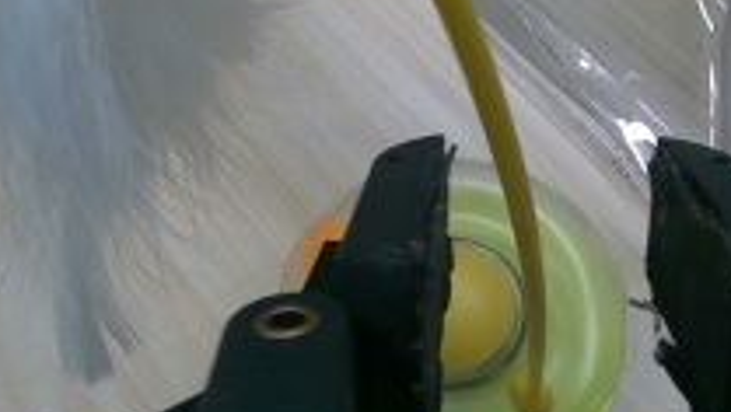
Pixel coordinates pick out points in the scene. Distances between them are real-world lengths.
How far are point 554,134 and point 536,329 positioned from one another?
0.403 ft

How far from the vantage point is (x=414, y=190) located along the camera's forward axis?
92 mm

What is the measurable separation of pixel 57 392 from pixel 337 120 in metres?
0.118

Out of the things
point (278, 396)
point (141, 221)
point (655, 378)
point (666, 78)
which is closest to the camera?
point (278, 396)

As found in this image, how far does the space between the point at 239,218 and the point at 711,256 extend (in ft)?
0.626

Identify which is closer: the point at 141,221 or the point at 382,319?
the point at 382,319

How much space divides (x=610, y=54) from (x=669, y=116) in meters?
0.035

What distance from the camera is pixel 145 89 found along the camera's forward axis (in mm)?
275

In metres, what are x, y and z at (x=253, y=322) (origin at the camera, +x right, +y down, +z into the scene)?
(-0.010, 0.011, 0.075)

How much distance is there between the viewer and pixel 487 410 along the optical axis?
0.175 m

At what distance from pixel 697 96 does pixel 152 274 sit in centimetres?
20.1

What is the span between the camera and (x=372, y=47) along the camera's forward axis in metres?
0.284

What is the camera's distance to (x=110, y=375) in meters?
0.231

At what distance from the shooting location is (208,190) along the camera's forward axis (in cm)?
25.8

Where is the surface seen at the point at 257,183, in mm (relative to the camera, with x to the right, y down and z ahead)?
(-34, -8, 259)

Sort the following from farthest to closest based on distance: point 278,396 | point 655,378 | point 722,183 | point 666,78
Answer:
point 666,78, point 655,378, point 722,183, point 278,396

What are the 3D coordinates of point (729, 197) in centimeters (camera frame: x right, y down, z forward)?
(4.2, -0.1, 8.4)

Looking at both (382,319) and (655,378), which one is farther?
(655,378)

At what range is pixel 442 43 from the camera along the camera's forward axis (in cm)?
28.5

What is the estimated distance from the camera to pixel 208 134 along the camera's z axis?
0.268m

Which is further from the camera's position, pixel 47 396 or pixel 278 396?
pixel 47 396

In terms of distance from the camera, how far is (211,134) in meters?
0.268

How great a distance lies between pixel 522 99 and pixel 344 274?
207mm
